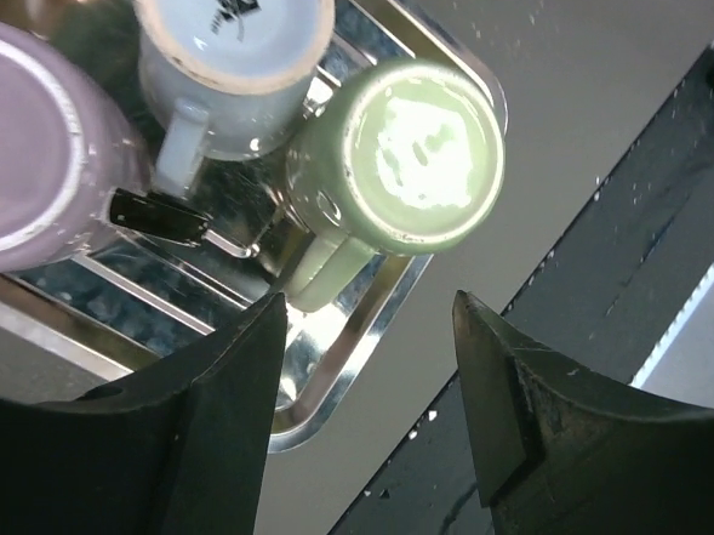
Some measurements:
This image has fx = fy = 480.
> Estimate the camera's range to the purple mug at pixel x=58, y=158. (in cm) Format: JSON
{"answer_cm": 15.2}
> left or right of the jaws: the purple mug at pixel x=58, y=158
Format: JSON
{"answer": "left"}
